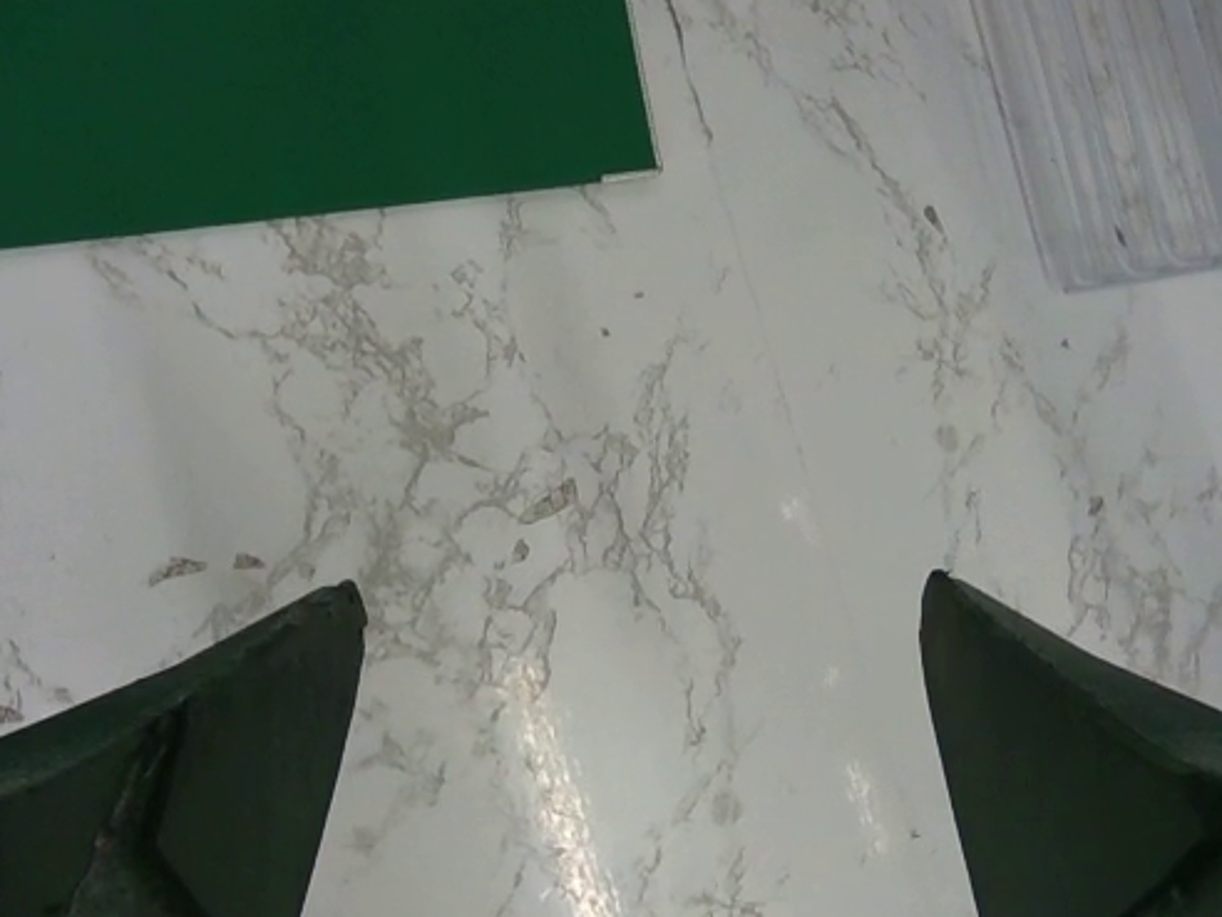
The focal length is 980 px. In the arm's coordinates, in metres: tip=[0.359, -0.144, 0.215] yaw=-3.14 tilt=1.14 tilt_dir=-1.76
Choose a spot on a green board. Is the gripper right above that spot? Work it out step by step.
Green board: at (212, 33)
Spot straight below the gripper: (408, 658)
Gap right in the image: about -0.081 m
Gap up in the image: about 0.202 m
Image right, in the arm's axes = (cos(yaw), sin(yaw)) = (cos(-3.14), sin(-3.14)) = (-1.000, -0.002)
Image up, in the arm's axes = (-sin(yaw), cos(yaw)) = (0.002, -1.000)
Move = gap right * image right + gap up * image up = -0.081 * (-1.000, -0.002) + 0.202 * (0.002, -1.000) = (0.081, -0.202) m
Target = tip + move = (0.359, -0.144) + (0.081, -0.202) = (0.440, -0.346) m
Length of the move = sqrt(0.081^2 + (-0.202)^2) = 0.218 m
Lined up (within 0.02 m)? 0.218 >= 0.02, so no
